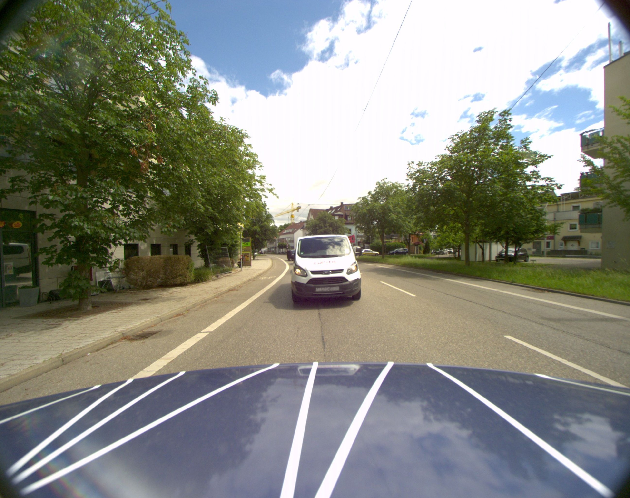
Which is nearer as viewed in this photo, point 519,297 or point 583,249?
point 519,297

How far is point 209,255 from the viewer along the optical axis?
13.7m

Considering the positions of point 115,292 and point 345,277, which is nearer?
point 345,277

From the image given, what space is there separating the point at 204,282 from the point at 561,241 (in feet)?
165

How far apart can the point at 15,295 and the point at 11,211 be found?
251 centimetres

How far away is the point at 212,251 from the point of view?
14.1 m

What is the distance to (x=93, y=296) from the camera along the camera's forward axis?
6.12 meters

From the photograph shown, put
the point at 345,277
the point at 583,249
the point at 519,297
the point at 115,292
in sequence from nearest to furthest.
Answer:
the point at 345,277 → the point at 519,297 → the point at 115,292 → the point at 583,249

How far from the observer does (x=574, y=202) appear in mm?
34292

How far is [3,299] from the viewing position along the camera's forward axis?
6475 millimetres

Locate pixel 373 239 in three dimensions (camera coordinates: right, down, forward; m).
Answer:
(12.72, -2.11, 47.98)

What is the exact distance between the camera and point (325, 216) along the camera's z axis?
148 ft

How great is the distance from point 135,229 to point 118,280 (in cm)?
372

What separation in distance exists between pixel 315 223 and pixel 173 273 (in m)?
36.0

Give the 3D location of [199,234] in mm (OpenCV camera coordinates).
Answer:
(-6888, -854, 13290)

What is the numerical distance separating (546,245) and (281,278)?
46.3 meters

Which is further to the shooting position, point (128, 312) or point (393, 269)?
point (393, 269)

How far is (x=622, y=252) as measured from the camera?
41.2ft

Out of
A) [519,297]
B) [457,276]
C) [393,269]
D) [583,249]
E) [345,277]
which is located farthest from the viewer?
[583,249]

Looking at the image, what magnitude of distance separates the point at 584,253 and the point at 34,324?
51.1 m

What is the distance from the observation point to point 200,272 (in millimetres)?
13051

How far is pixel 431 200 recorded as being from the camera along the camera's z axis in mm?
12357

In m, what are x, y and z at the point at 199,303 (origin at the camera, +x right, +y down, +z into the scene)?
(-3.86, 1.82, 7.42)
